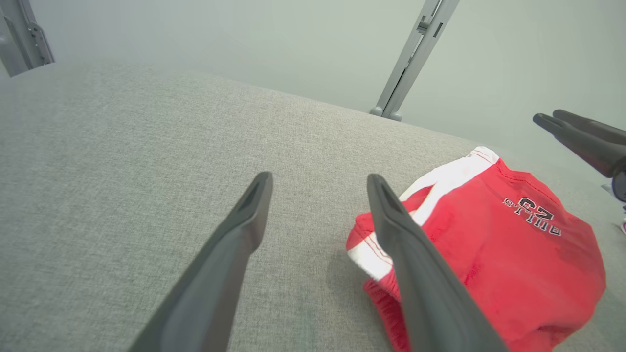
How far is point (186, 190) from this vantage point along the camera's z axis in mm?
187

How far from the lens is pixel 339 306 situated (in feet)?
0.507

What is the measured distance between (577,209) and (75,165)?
1.998 ft

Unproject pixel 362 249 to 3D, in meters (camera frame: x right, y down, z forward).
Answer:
(0.029, 0.048, 0.138)

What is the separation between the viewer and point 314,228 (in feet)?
0.626

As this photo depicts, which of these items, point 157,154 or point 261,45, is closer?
point 157,154

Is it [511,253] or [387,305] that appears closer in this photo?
[387,305]

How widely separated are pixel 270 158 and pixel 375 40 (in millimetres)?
543

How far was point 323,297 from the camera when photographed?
15.6 centimetres

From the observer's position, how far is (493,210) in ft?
0.838

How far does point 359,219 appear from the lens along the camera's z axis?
15.3cm

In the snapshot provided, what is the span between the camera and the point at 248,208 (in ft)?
0.265

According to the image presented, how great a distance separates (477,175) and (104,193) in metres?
0.378

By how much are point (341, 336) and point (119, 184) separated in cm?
19.2

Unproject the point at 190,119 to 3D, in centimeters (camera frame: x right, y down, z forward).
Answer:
(-13.1, -5.2, 25.3)

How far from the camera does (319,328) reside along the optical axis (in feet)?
0.469

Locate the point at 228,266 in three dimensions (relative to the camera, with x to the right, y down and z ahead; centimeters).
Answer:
(-2.3, 2.7, 6.4)

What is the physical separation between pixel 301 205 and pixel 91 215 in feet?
0.488

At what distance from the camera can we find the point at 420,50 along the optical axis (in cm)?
63.4

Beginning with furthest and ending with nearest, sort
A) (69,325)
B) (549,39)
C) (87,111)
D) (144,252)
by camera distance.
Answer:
(549,39) > (87,111) > (144,252) > (69,325)

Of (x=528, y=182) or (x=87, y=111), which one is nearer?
(x=87, y=111)

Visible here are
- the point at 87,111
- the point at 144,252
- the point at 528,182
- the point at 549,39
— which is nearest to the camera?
the point at 144,252

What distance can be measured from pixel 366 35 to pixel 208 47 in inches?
16.67
